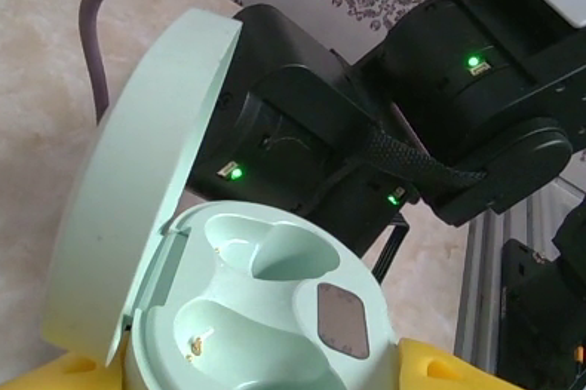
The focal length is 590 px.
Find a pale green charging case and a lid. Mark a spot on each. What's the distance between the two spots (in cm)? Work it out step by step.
Pale green charging case: pixel (266, 375), depth ≈ 8.0 cm
Lid: pixel (138, 183), depth ≈ 6.9 cm
Offset in the image plane ≈ 3.1 cm
Depth offset = 8.0 - 6.9 = 1.1 cm
Total distance = √(offset in the image plane² + depth offset²) = √(3.1² + 1.1²) = 3.3 cm
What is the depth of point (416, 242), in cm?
54.1
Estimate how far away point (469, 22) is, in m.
0.23
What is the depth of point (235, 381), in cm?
7.9
